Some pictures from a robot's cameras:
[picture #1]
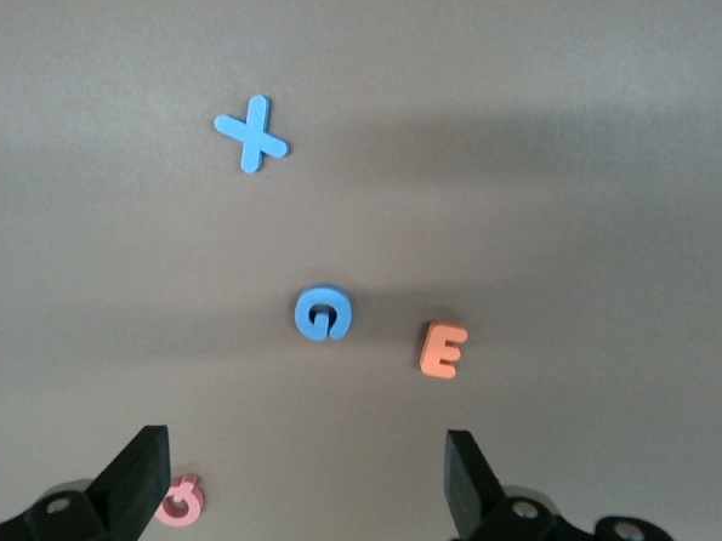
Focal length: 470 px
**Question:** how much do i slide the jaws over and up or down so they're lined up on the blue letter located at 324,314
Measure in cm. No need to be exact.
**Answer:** right by 0 and up by 3

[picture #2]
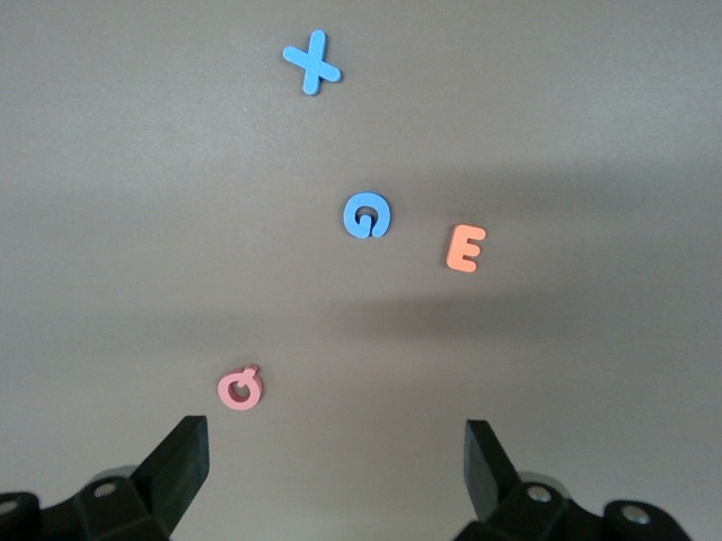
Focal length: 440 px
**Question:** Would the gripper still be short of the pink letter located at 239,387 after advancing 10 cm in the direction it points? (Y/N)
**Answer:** Y

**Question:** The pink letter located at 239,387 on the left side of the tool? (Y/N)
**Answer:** Y

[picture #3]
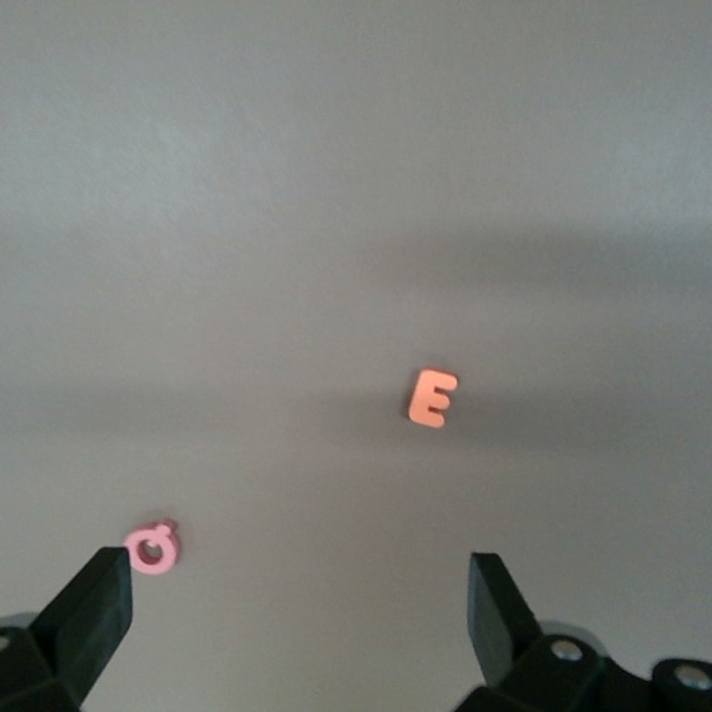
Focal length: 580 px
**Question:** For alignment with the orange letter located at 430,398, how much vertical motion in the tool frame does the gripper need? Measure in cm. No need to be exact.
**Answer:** up by 3

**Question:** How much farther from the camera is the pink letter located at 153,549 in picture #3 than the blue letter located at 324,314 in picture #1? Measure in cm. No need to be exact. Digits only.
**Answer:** 10

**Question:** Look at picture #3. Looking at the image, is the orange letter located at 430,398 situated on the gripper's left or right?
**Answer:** right

